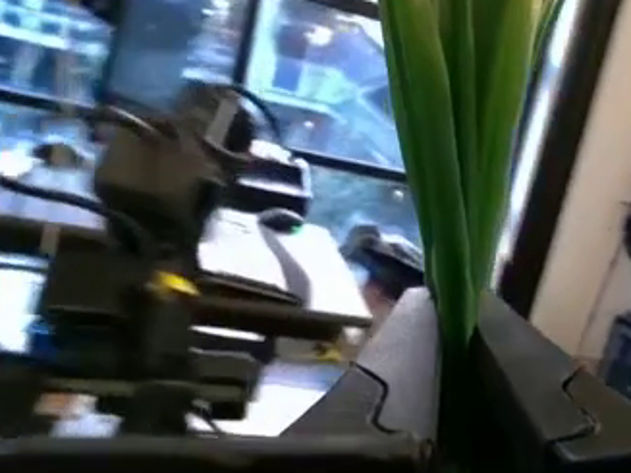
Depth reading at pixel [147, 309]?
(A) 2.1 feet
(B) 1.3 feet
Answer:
(B)
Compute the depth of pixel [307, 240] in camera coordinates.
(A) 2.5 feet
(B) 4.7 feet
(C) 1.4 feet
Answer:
(B)
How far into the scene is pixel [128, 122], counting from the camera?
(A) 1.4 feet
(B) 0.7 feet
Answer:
(A)
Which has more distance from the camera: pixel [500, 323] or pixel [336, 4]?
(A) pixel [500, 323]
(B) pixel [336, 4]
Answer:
(B)
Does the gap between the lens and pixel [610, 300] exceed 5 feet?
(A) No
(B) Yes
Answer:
(B)
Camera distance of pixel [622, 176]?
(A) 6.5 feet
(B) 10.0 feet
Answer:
(B)
